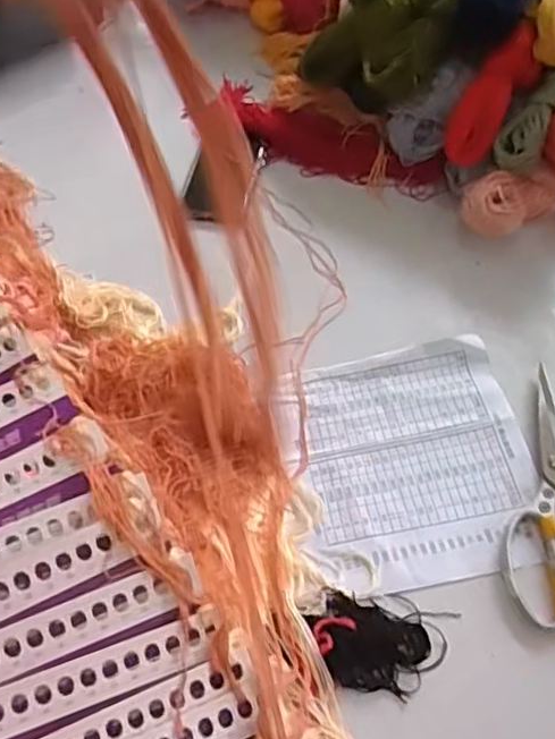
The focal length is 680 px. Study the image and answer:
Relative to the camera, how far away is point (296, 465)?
0.568m

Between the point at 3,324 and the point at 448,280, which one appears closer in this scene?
the point at 3,324

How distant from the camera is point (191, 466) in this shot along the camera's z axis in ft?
1.736

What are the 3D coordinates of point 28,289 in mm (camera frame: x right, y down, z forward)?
(-235, -75, 639)

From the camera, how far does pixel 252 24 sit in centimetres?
89.3

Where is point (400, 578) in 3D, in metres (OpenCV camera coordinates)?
(0.093, 0.158, 0.513)

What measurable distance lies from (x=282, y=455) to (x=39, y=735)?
0.267 meters

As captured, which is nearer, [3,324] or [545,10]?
[3,324]

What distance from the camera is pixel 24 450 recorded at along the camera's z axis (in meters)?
0.475

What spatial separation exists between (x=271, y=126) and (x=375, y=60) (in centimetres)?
13.4

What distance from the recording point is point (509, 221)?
654 millimetres

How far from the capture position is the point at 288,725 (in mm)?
429

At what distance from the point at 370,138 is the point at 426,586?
47.5 centimetres

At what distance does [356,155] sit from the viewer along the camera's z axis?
743 mm

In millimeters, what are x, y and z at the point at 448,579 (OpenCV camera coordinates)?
(130, 159, 514)

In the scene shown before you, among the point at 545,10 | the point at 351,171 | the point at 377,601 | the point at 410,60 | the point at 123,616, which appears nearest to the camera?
the point at 123,616

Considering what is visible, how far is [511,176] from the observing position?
651 millimetres

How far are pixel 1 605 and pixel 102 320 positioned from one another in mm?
299

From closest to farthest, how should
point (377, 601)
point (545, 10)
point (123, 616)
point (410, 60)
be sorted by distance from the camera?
point (123, 616)
point (377, 601)
point (545, 10)
point (410, 60)

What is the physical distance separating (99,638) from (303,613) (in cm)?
15.0

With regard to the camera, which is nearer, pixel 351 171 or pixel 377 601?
pixel 377 601

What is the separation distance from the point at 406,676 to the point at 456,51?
0.568m

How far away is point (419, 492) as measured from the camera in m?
0.555
